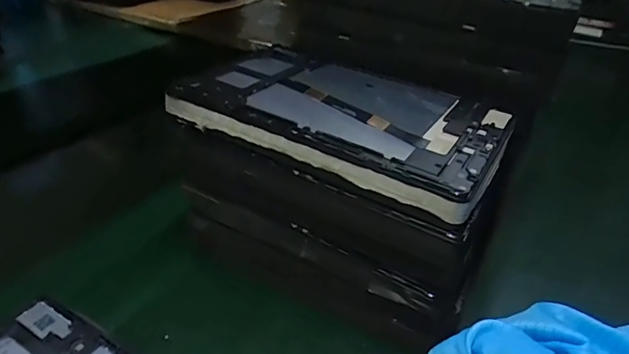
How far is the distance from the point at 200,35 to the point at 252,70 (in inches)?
27.20

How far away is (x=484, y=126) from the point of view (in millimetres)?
345

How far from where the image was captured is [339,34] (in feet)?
1.460

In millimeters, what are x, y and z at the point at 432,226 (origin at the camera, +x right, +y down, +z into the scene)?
(73, 30, 283)

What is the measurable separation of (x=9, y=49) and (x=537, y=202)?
1.396m

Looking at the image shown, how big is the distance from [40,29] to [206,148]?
1.219 m

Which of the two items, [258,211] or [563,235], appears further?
[563,235]

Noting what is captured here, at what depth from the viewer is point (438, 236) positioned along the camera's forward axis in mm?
283

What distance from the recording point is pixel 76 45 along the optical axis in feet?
4.308

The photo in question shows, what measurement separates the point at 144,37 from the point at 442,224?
114.6 centimetres

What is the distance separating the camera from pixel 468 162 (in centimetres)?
29.7

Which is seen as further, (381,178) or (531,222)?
(531,222)

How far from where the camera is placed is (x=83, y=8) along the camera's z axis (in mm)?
1196

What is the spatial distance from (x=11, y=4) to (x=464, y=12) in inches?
51.71

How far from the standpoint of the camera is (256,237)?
1.266ft

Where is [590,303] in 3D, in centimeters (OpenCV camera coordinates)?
(36.8, 16.8, 61.0)

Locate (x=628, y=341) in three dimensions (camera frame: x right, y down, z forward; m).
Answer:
(0.170, 0.089, 0.247)

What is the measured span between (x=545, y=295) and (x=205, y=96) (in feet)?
1.699

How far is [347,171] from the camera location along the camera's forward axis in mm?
299

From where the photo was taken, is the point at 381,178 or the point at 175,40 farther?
the point at 175,40

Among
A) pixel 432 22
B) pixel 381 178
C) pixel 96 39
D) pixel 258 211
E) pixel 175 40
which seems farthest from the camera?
pixel 96 39

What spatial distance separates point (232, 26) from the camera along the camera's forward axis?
3.450 ft

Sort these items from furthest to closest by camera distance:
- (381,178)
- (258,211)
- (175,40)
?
(175,40), (258,211), (381,178)
